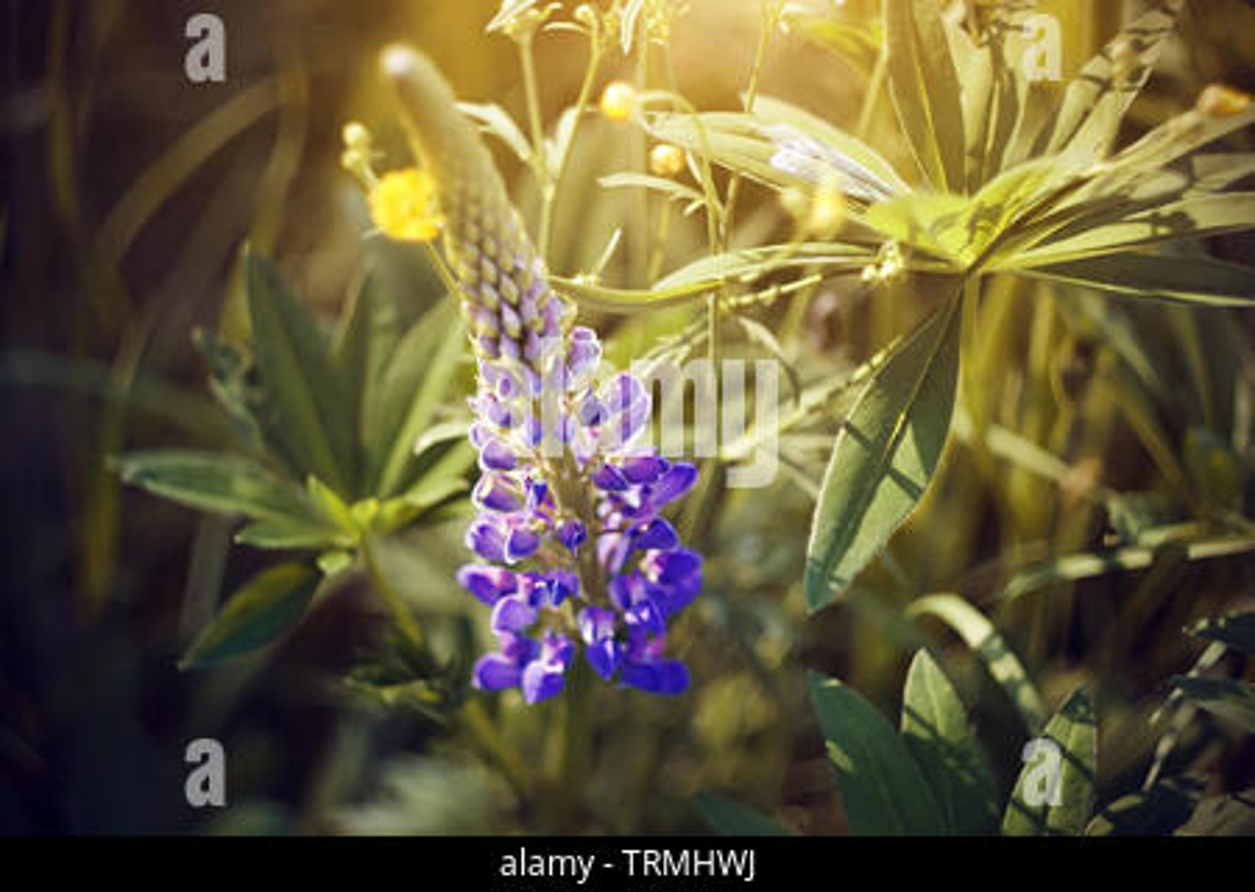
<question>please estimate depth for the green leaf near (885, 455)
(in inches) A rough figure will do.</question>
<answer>roughly 13 inches</answer>
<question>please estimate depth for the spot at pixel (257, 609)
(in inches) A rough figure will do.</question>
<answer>roughly 15 inches</answer>
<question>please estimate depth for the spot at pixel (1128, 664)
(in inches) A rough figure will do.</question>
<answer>roughly 19 inches</answer>
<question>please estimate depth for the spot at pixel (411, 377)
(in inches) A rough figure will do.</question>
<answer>roughly 16 inches</answer>
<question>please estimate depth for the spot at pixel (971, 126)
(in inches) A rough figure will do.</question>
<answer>roughly 14 inches</answer>
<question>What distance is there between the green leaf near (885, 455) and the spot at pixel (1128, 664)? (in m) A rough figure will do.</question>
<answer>roughly 0.19 meters</answer>
